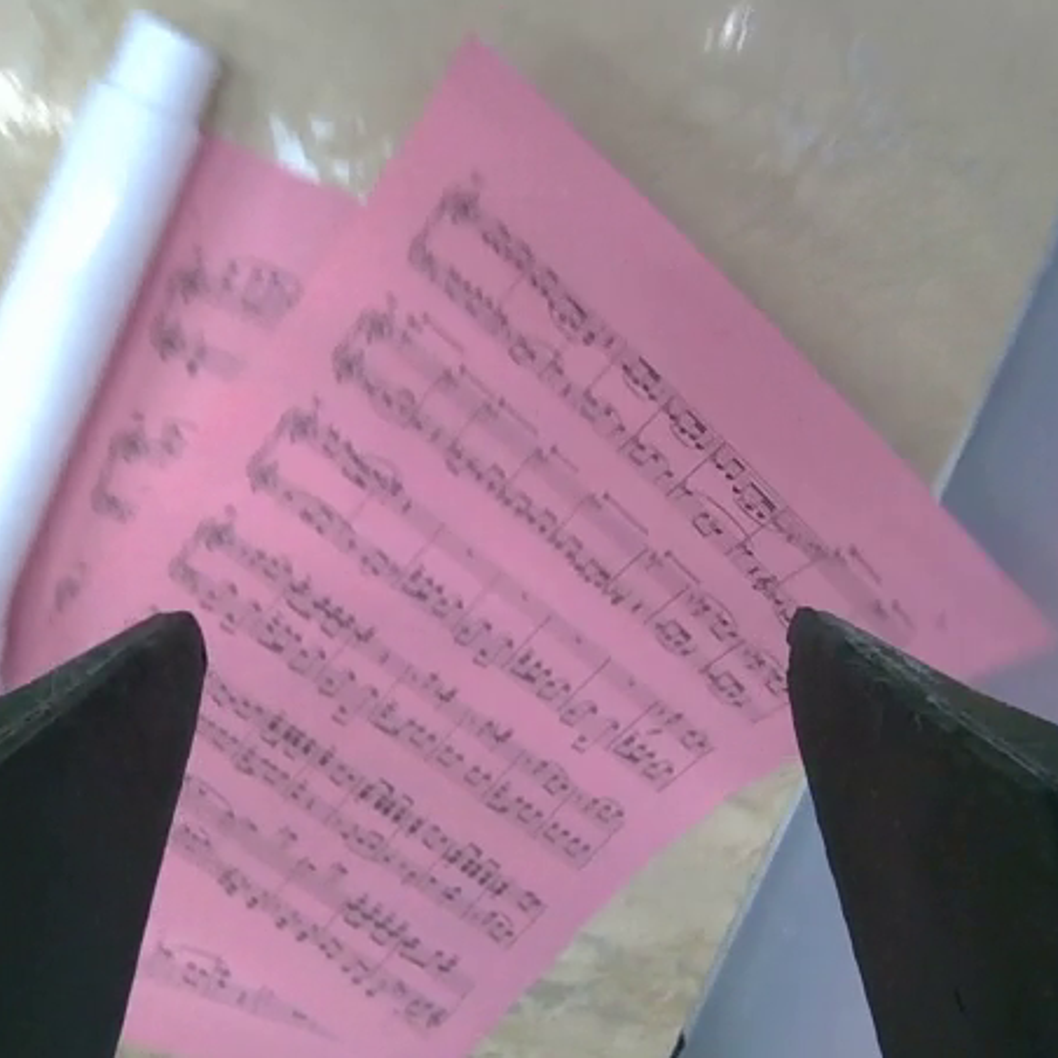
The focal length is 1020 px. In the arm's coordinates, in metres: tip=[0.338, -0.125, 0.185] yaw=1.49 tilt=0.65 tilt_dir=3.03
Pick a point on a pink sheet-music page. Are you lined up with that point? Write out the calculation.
Pink sheet-music page: at (525, 485)
Spot straight below the gripper: (476, 500)
Gap right in the image ≈ 0.015 m
Gap up in the image ≈ 0.005 m
Image right, in the arm's axes = (cos(yaw), sin(yaw)) = (cos(1.49), sin(1.49)) = (0.081, 0.997)
Image up, in the arm's axes = (-sin(yaw), cos(yaw)) = (-0.997, 0.081)
Move = gap right × image right + gap up × image up = 0.015 × (0.081, 0.997) + 0.005 × (-0.997, 0.081) = (-0.004, 0.015) m
New position = tip + move = (0.338, -0.125) + (-0.004, 0.015) = (0.334, -0.110) m
Length of the move = √((-0.004)² + 0.015²) = 0.016 m
Lined up (within 0.02 m)? 0.016 < 0.02, so yes
